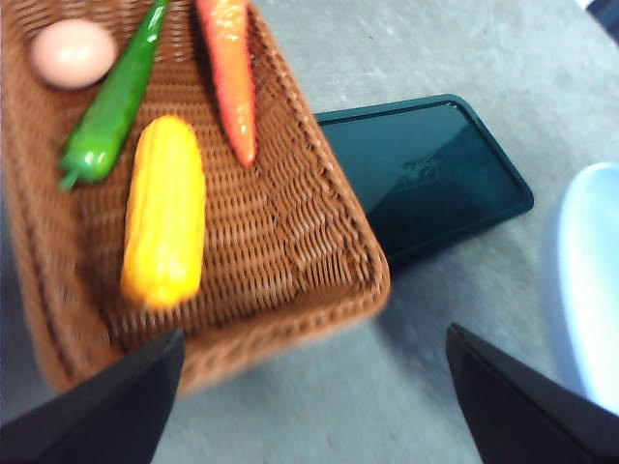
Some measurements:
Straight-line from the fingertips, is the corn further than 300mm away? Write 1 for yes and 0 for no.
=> 0
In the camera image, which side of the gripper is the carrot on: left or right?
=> left
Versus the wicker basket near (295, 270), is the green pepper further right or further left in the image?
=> left
